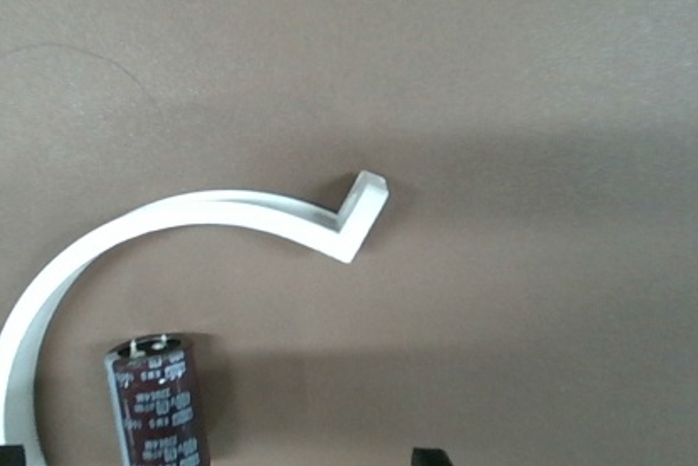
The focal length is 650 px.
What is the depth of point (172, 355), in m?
0.211
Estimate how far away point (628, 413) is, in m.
0.228
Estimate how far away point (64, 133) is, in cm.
22.5
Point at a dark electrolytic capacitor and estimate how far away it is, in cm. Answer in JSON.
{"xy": [150, 369], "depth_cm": 20.9}
